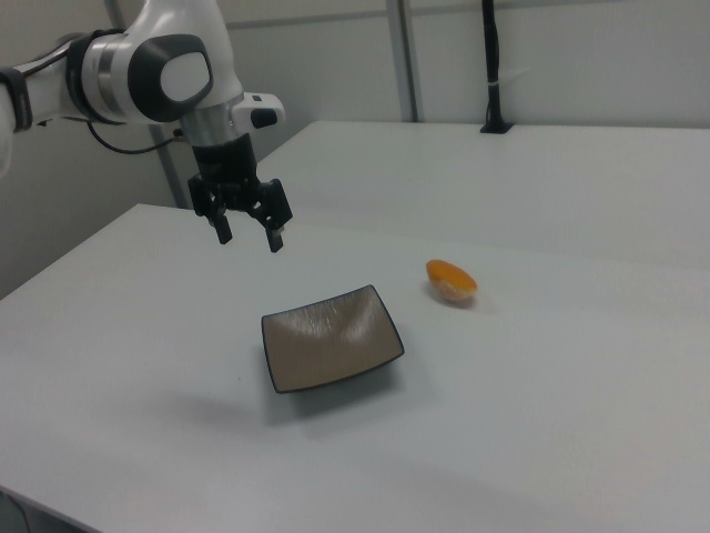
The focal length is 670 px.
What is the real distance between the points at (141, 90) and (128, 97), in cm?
1.7
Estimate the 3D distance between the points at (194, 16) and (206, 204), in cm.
28.6
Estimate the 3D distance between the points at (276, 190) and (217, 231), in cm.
13.4
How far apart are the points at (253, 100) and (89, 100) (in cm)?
19.4
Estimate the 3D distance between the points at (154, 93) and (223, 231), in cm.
28.7
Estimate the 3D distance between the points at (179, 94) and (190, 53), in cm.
4.6
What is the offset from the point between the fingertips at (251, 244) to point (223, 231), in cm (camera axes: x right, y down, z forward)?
-4.1, -1.9, 1.0
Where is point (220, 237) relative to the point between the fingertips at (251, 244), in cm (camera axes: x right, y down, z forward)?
-4.5, -1.1, 0.7
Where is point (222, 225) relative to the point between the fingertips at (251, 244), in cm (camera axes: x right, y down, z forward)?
-4.2, -2.7, 0.7
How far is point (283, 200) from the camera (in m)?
0.884
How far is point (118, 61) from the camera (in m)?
0.702
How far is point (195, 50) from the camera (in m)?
0.736
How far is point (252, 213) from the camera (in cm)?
89.0
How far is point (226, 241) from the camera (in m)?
0.972
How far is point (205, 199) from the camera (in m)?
0.959
